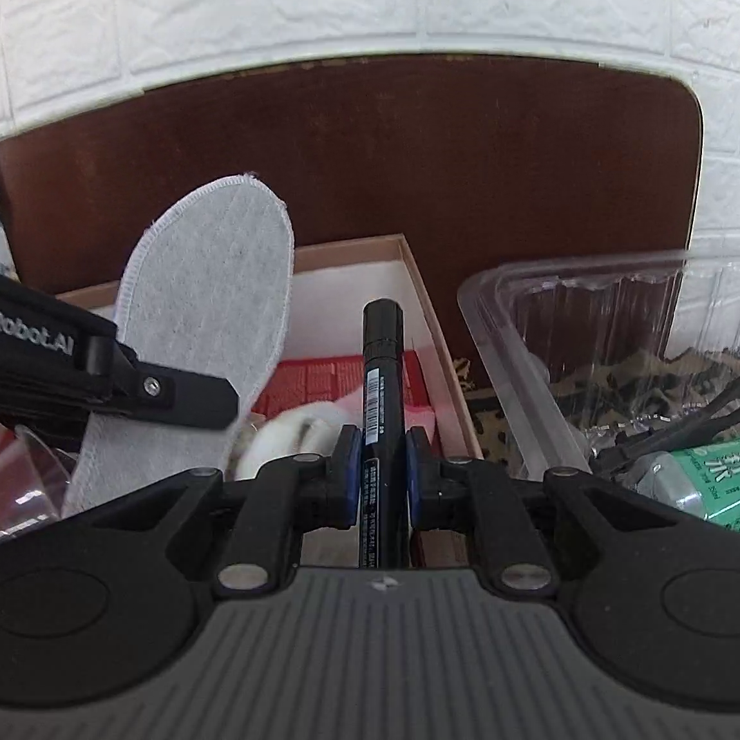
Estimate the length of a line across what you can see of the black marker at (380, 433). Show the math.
Physical span: about 1.1 cm
Edge pixels: (362, 433), (404, 434)
Apparent span = sqrt((404 - 362)^2 + (434 - 433)^2) = 42 px
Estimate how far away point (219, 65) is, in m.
0.259
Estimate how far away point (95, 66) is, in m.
0.242
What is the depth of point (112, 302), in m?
0.279
